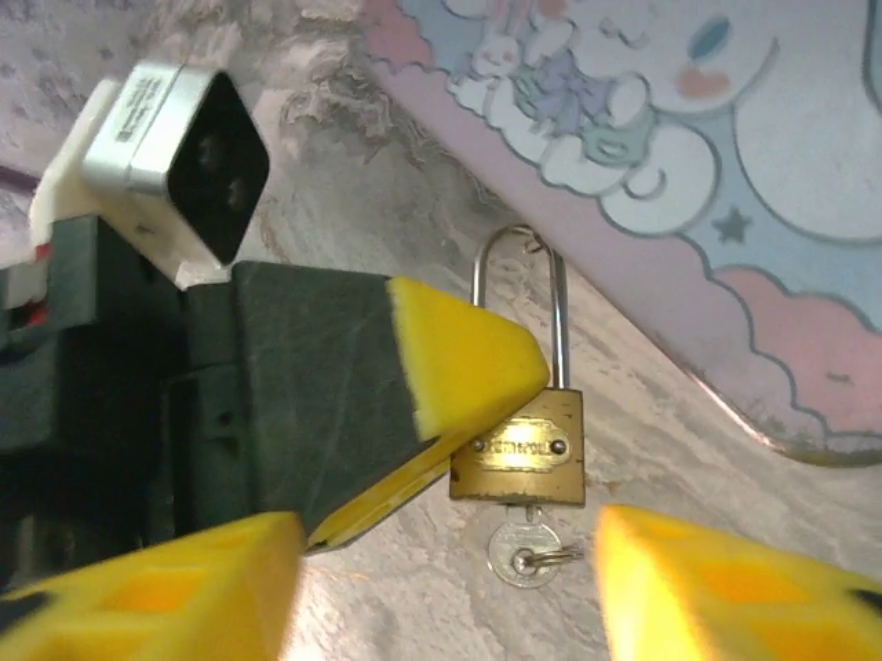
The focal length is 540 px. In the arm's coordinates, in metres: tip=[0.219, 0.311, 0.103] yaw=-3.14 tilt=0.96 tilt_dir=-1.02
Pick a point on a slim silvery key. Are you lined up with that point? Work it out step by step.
Slim silvery key: pixel (525, 551)
Where the gripper would land if lowered straight down: (622, 523)
Offset right in the picture ≈ -0.033 m
Offset up in the picture ≈ -0.008 m
Picture right, in the arm's axes = (cos(yaw), sin(yaw)) = (cos(-3.14), sin(-3.14)) = (-1.000, -0.002)
Picture up, in the arm's axes = (-sin(yaw), cos(yaw)) = (0.002, -1.000)
Move = offset right * picture right + offset up * picture up = -0.033 * (-1.000, -0.002) + (-0.008) * (0.002, -1.000) = (0.033, 0.008) m
Target = tip + move = (0.219, 0.311) + (0.033, 0.008) = (0.252, 0.319) m
Distance to move = sqrt(0.033^2 + 0.008^2) = 0.034 m
Lined up (within 0.02 m)? 0.034 >= 0.02, so no
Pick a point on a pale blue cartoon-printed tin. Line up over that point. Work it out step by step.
Pale blue cartoon-printed tin: pixel (772, 207)
Where the gripper would land if lowered straight down: (622, 523)
Offset right in the picture ≈ 0.057 m
Offset up in the picture ≈ 0.050 m
Picture right, in the arm's axes = (cos(yaw), sin(yaw)) = (cos(-3.14), sin(-3.14)) = (-1.000, -0.002)
Picture up, in the arm's axes = (-sin(yaw), cos(yaw)) = (0.002, -1.000)
Move = offset right * picture right + offset up * picture up = 0.057 * (-1.000, -0.002) + 0.050 * (0.002, -1.000) = (-0.057, -0.050) m
Target = tip + move = (0.219, 0.311) + (-0.057, -0.050) = (0.162, 0.261) m
Distance to move = sqrt((-0.057)^2 + (-0.050)^2) = 0.076 m
Lined up already (within 0.02 m)? 0.076 >= 0.02, so no
